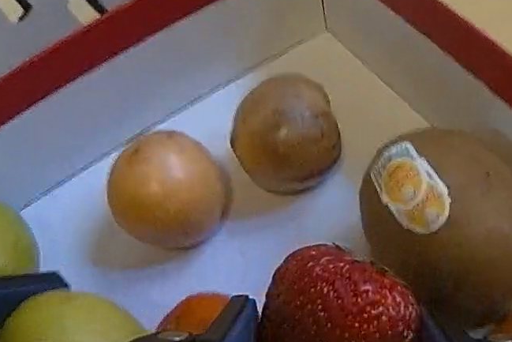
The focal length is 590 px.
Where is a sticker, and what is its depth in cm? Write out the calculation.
Pixel: (409, 186)
Edge pixels: (388, 208), (433, 171)
Span in the image = √((433 − 388)² + (208 − 171)²) = 58 px
True span ≈ 1.7 cm
Depth = focal length × true span ÷ span in the image = 590 × 1.7 ÷ 58 = 17.3 cm
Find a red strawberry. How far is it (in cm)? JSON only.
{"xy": [332, 333], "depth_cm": 11.9}
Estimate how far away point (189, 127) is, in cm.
25.2
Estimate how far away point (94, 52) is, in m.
0.216
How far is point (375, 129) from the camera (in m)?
0.241
